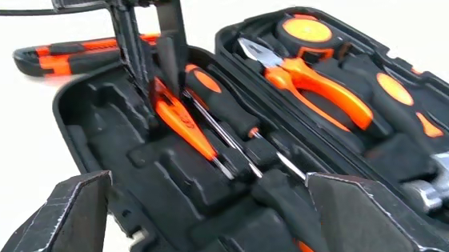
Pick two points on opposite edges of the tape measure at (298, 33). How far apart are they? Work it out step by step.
Actual size: about 5.8 cm
Endpoints: (279, 22), (333, 53)
Size in the image = sqrt((333 - 279)^2 + (53 - 22)^2) = 62 px
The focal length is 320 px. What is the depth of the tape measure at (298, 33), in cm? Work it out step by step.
Distance from the camera = focal length * actual size / size in the image = 320 * 5.8 / 62 = 29.9 cm
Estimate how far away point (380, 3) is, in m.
0.402
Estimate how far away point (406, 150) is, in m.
0.221
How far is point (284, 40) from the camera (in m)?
0.285
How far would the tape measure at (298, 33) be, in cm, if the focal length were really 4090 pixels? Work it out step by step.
Distance from the camera = focal length * actual size / size in the image = 4090 * 5.8 / 62 = 382.6 cm
